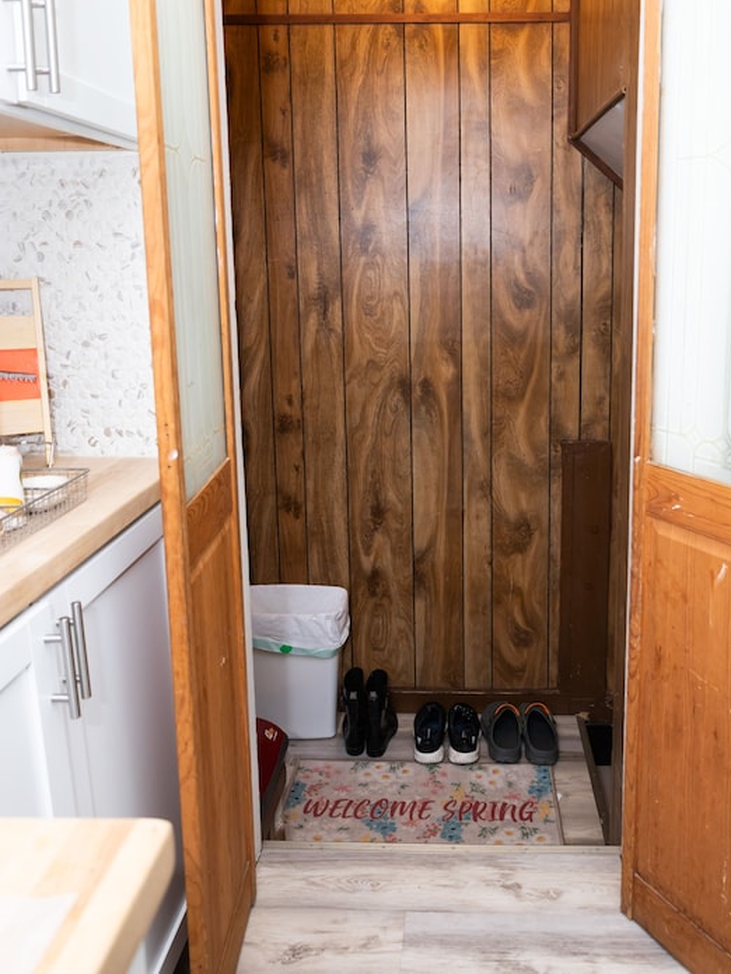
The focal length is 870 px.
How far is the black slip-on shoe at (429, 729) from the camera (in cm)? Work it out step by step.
Edges: (430, 701), (428, 765)
Actual size parallel to the image plane ≈ 20.2 cm
Size in the image = √((430 − 428)² + (765 − 701)²) = 64 px
Depth = focal length × actual size ÷ size in the image = 870 × 20.2 ÷ 64 = 274.6 cm
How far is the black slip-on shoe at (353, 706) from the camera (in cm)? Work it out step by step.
Edges: (354, 666), (354, 757)
Actual size parallel to the image plane ≈ 29.1 cm
Size in the image = 757 − 666 = 91 px
Depth = focal length × actual size ÷ size in the image = 870 × 29.1 ÷ 91 = 278.2 cm
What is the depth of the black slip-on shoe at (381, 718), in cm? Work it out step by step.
Edges: (381, 669), (381, 757)
Actual size parallel to the image plane ≈ 28.1 cm
Size in the image = 757 − 669 = 88 px
Depth = focal length × actual size ÷ size in the image = 870 × 28.1 ÷ 88 = 277.8 cm
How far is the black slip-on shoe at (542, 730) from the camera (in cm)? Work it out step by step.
Edges: (537, 702), (543, 766)
Actual size parallel to the image plane ≈ 20.3 cm
Size in the image = √((543 − 537)² + (766 − 702)²) = 64 px
Depth = focal length × actual size ÷ size in the image = 870 × 20.3 ÷ 64 = 276.0 cm
